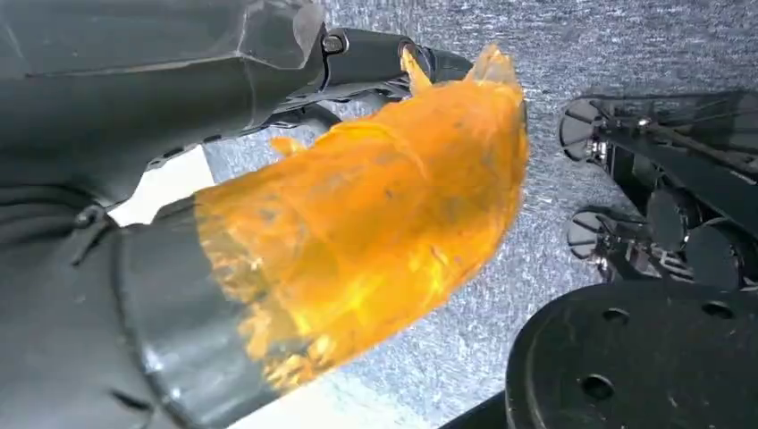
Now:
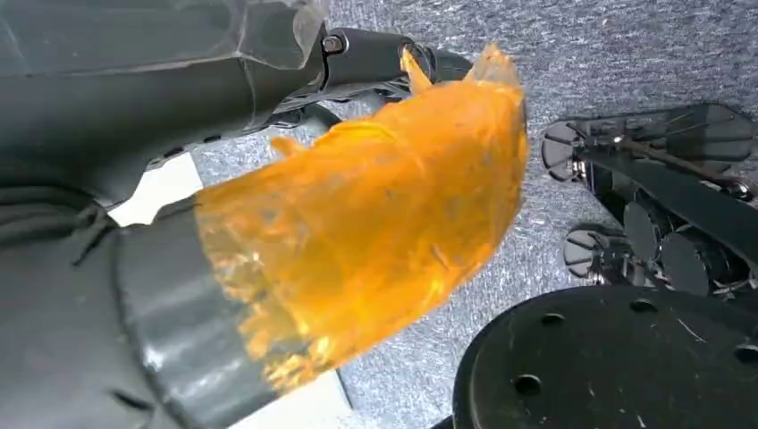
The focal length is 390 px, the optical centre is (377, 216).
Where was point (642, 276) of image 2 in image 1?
[645, 262]
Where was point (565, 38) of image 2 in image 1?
[601, 8]
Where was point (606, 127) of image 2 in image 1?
[631, 108]
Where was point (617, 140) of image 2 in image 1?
[642, 123]
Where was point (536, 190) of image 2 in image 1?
[548, 168]
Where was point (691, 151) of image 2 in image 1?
[721, 140]
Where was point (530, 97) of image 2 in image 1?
[553, 71]
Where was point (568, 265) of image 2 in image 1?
[570, 246]
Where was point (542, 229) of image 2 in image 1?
[548, 207]
